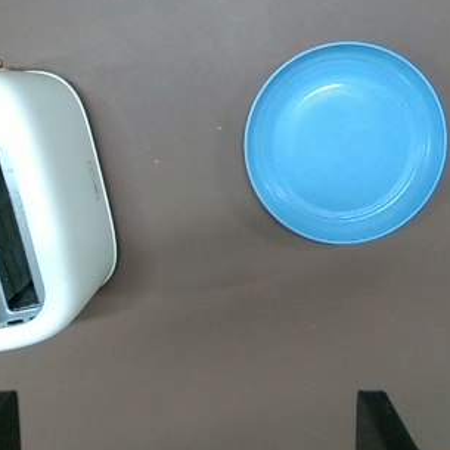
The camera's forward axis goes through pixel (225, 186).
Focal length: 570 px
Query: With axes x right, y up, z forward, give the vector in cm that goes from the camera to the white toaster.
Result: [-15.0, 3.7, 43.5]
